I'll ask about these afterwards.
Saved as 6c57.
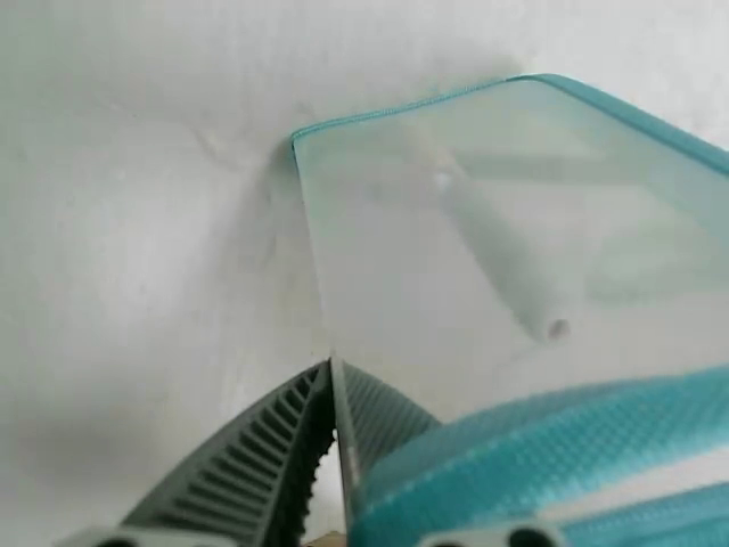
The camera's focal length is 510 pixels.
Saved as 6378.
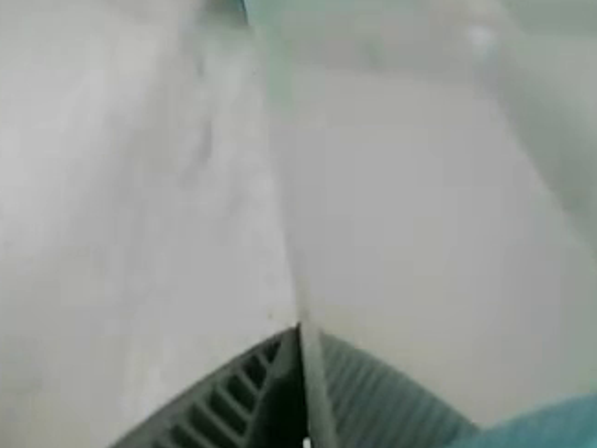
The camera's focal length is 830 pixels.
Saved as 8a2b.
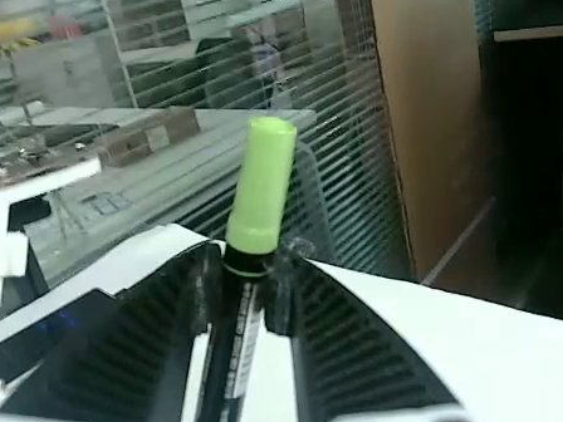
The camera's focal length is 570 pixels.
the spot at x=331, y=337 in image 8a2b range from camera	4 in
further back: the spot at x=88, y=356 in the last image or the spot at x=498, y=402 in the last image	the spot at x=498, y=402 in the last image
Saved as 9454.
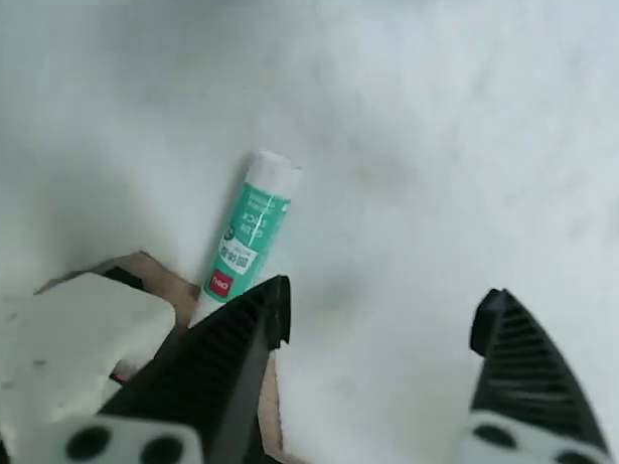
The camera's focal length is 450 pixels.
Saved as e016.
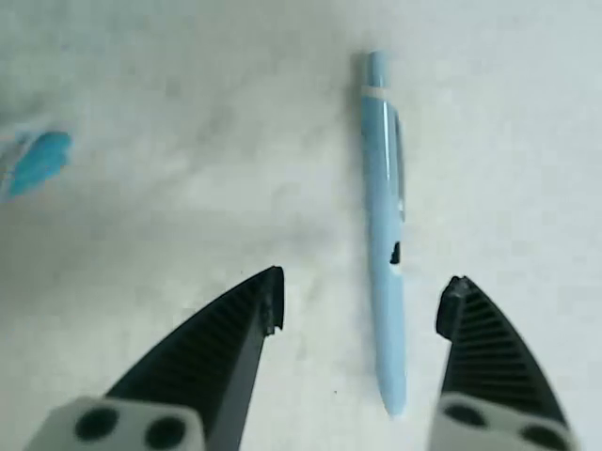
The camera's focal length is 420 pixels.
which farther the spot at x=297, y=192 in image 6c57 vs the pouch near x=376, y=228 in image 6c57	the spot at x=297, y=192 in image 6c57
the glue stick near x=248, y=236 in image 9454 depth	8 in
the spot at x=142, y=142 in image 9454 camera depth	8 in
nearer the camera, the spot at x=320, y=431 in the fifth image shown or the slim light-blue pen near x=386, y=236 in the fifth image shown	the slim light-blue pen near x=386, y=236 in the fifth image shown
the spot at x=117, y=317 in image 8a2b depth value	4 in
